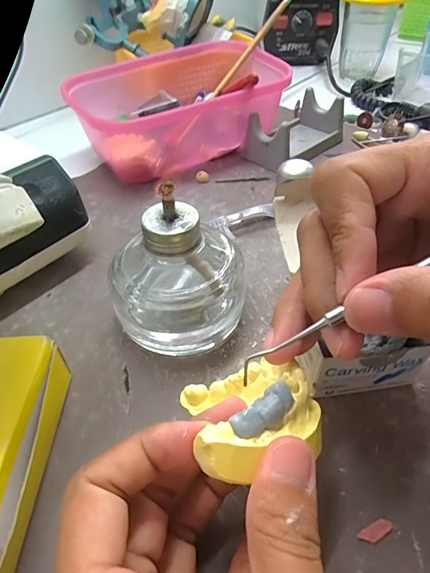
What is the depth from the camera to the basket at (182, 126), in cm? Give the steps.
Edges: (82, 127), (292, 74)
Real size parallel to the image plane ≈ 20.9 cm
Size in pixels = √((292 - 82)² + (127 - 74)²) = 217 px
Focal length ≈ 380 px
Depth = focal length × real size / size in pixels = 380 × 20.9 / 217 = 36.6 cm
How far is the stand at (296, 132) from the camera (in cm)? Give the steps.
Edges: (239, 153), (344, 105)
Real size parallel to the image plane ≈ 10.9 cm
Size in pixels = √((344 - 239)² + (153 - 105)²) = 115 px
Depth = focal length × real size / size in pixels = 380 × 10.9 / 115 = 36.0 cm
